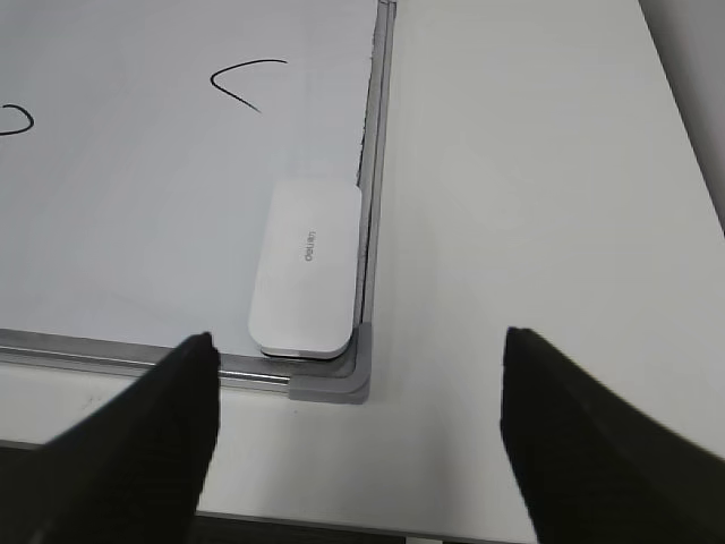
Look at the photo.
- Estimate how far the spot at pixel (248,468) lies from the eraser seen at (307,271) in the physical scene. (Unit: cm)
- 11.5 centimetres
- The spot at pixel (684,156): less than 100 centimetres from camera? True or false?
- True
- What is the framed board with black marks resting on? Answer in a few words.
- A white tabletop
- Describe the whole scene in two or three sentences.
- A whiteboard with a grey frame lies flat on a white table, with a white rounded block sitting near one corner of the board. A couple of curved black marks are drawn on the board's surface. Two dark, blurry gripper fingers reach in from the bottom of the view.
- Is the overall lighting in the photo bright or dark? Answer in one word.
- Bright
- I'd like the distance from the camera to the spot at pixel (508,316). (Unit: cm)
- 37.2 centimetres
